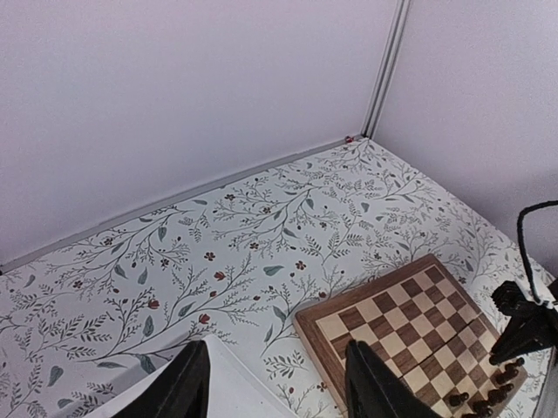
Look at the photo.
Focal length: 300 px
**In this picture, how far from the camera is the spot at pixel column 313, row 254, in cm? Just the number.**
48.0

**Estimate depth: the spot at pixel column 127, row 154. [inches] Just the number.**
17.3

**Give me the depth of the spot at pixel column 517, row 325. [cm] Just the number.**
25.3

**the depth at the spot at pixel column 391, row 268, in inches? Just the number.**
18.8

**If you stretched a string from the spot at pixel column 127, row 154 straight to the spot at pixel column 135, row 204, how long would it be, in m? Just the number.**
0.106

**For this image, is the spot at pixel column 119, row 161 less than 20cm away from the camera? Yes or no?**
no

